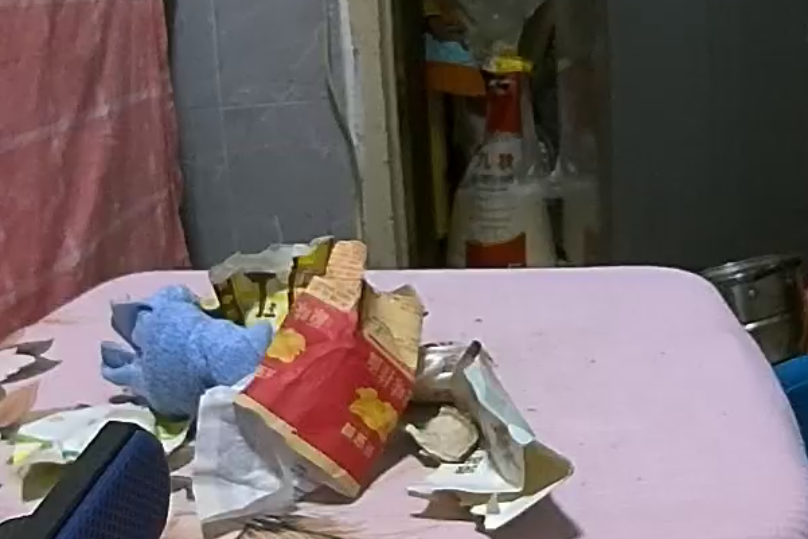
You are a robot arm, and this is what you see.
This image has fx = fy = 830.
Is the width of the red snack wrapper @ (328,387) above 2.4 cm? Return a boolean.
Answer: True
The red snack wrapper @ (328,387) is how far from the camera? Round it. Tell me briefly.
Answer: The red snack wrapper @ (328,387) sits about 31 cm away.
